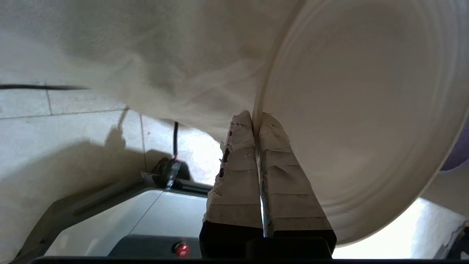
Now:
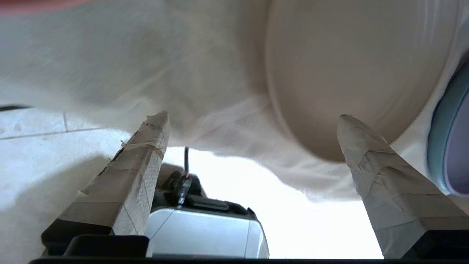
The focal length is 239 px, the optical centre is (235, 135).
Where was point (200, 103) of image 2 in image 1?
[192, 65]
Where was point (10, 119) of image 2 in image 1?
out of view
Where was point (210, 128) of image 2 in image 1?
[201, 91]
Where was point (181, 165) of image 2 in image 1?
[170, 151]
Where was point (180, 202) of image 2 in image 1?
[169, 185]
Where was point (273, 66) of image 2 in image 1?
[262, 30]
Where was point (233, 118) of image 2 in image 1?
[224, 82]
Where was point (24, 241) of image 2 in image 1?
[6, 228]
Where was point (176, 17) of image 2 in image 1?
out of view
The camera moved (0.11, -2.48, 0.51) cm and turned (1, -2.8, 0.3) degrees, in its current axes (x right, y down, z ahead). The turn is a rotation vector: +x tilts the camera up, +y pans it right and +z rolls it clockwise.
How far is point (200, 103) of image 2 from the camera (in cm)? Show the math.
In image 1: (192, 65)
Lens distortion: small
Without the rotation = (192, 65) rotated by (-1, 2.8, -0.3) degrees = (204, 70)
Shift in y = 70 - 103 = -33 px
Pixels from centre = 70 - 135 = -65 px
Depth = (focal length · move down - pixels from centre · move ahead) / shift = (239 · (-2.48) - (-65) · 0.51) / (-33) = (-592.72 - (-33.15)) / (-33) = -559.57 / (-33) = 17.0 cm
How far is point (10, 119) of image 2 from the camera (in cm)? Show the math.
In image 1: out of view, so can't triangulate
Estimated depth ≈ 47.0 cm
